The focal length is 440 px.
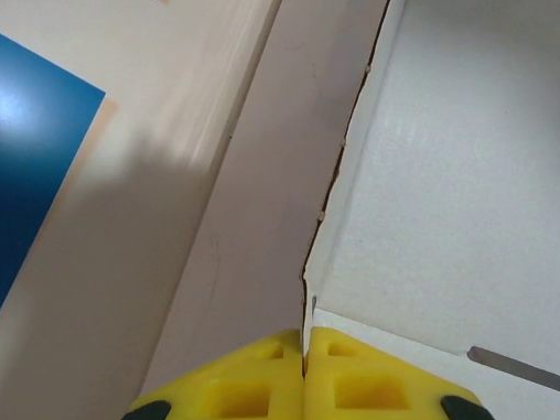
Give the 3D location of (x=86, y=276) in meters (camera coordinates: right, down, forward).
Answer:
(-0.184, 0.063, 0.422)

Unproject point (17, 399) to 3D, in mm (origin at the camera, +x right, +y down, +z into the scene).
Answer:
(-224, 161, 384)

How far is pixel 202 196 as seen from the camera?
0.50m

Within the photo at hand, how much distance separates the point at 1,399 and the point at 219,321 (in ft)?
0.66

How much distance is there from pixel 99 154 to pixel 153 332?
188 millimetres

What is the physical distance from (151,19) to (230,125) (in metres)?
0.14

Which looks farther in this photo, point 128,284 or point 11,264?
point 128,284

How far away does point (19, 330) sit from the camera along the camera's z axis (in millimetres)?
387

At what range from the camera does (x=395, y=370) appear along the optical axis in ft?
0.24

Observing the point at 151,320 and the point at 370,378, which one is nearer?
the point at 370,378

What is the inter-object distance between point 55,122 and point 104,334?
0.21m

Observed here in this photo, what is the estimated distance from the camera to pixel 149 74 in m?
0.47

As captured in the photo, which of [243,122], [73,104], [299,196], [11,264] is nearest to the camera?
[299,196]

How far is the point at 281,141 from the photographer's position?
15.37 inches

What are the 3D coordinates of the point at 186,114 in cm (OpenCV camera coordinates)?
(-10.6, -11.0, 49.5)

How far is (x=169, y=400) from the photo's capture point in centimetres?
6.7

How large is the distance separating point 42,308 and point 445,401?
0.42m

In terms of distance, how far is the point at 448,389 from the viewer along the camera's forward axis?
6.6 centimetres

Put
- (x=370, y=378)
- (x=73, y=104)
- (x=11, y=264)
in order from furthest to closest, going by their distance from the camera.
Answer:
(x=73, y=104) > (x=11, y=264) > (x=370, y=378)

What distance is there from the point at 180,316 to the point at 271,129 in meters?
0.19

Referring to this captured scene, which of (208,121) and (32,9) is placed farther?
(208,121)

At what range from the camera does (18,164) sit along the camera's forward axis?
394mm

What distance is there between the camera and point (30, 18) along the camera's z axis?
406 millimetres
